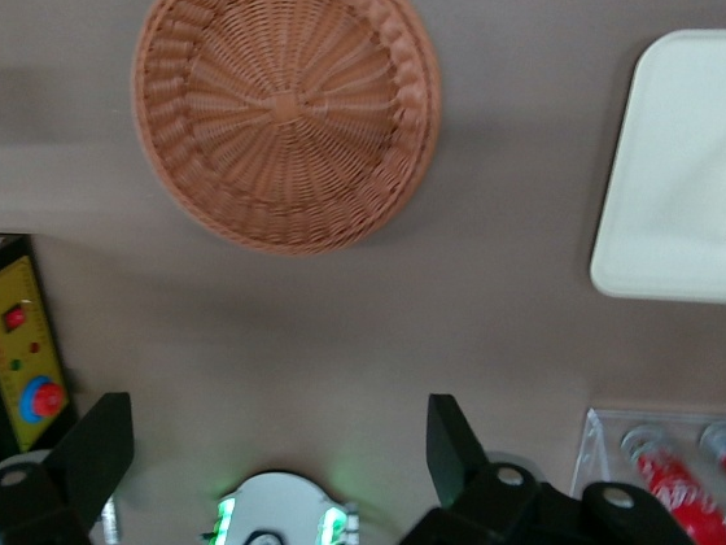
Q1. Distance of the basket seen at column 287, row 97 from the gripper fingertips? Use cm.
A1. 40.0

